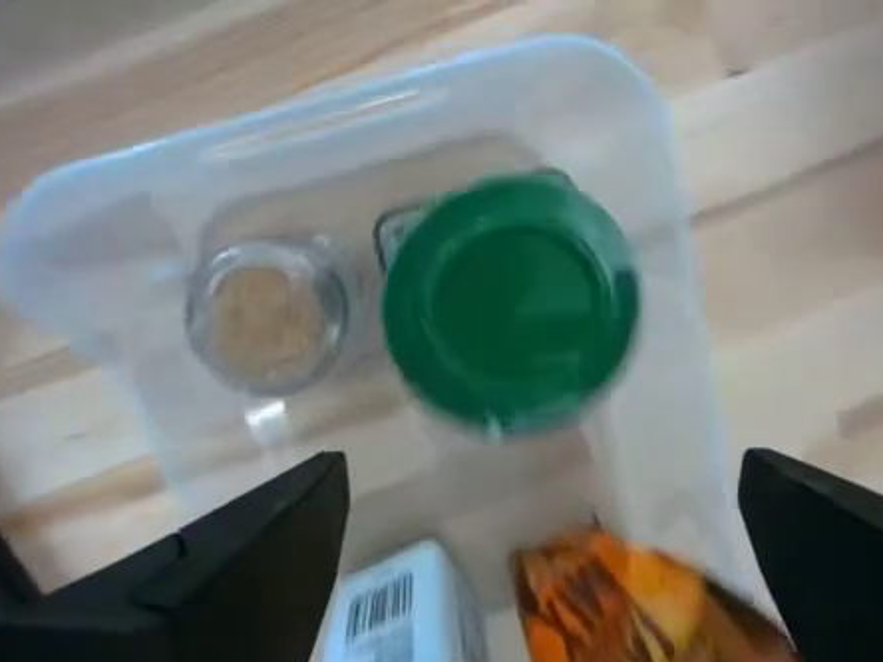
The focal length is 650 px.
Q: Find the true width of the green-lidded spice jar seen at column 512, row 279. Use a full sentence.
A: The green-lidded spice jar seen at column 512, row 279 has a width of 4.2 centimetres.
